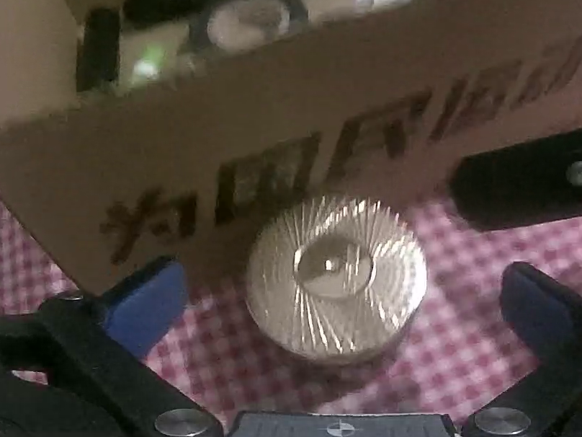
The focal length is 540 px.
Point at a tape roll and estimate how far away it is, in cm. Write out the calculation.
Location: (239, 23)
Endpoints: (190, 37), (305, 5)
Span in the image = √((305 − 190)² + (37 − 5)²) = 119 px
Real span ≈ 6.3 cm
Distance = focal length × real span ÷ span in the image = 540 × 6.3 ÷ 119 = 28.6 cm
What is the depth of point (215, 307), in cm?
19.6
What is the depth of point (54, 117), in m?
0.114
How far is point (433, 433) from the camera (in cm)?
6.0
